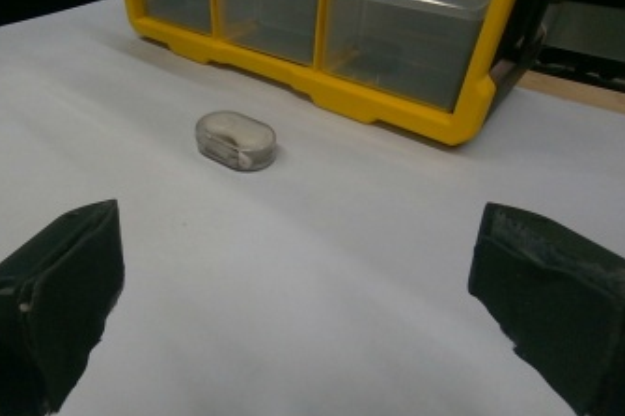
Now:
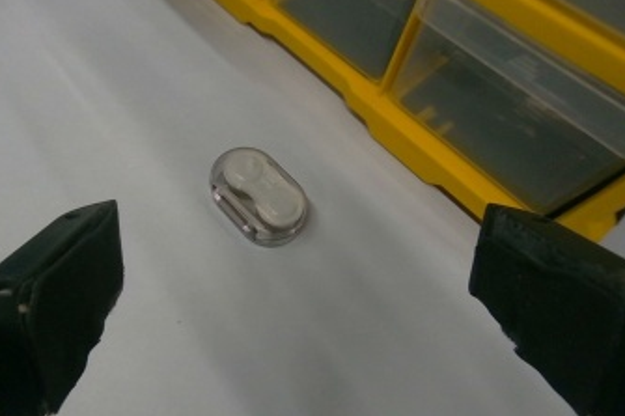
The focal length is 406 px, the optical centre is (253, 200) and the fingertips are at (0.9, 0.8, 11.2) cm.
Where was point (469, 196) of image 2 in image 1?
[403, 117]
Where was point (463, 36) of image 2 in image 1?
out of view
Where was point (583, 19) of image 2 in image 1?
out of view
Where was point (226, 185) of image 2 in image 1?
[209, 133]
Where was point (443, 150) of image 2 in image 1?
[376, 93]
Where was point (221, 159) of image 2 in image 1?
[201, 121]
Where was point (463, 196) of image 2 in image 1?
[399, 119]
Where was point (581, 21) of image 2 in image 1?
out of view
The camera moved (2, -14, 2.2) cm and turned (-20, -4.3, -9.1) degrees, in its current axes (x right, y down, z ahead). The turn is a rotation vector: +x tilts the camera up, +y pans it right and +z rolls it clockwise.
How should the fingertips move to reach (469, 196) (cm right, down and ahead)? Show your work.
Same point in image 1: (403, 117)
Lens distortion: small
Without the rotation = (403, 117) rotated by (20, 4.3, 9.1) degrees = (489, -21)
Parallax in y = -21 - 196 = -217 px
Pixels from centre = -21 - 200 = -221 px
Depth = (focal length * move down - pixels from centre * move ahead) / parallax = (406 * (-14) - (-221) * 2.2) / (-217) = (-5684 - (-486.2)) / (-217) = -5197.8 / (-217) = 24.0 cm
Right of the camera = (x - centre x) * depth / focal length = (469 - 253) * 24.0 / 406 = 12.8 cm
Down from the camera = (y - centre y) * depth / focal length = (196 - 200) * 24.0 / 406 = -0.2 cm
Offset = (right, down, depth) - fingertips = (12.8, -0.2, 24.0) - (0.9, 0.8, 11.2) = (11.9, -1.0, 12.8) cm
Would the fingertips close on that exact spot? no
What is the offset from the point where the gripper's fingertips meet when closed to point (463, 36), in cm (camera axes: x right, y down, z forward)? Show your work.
Same point in image 1: out of view, so can't triangulate
Estimated depth: about 18.5 cm
Right of the camera = (x - centre x) * depth / focal length = (463 - 253) * 18.5 / 406 = 9.6 cm
Down from the camera = (y - centre y) * depth / focal length = (36 - 200) * 18.5 / 406 = -7.5 cm
Offset = (right, down, depth) - fingertips = (9.6, -7.5, 18.5) - (0.9, 0.8, 11.2) = (8.7, -8.3, 7.3) cm
Would the fingertips close on that exact spot? no
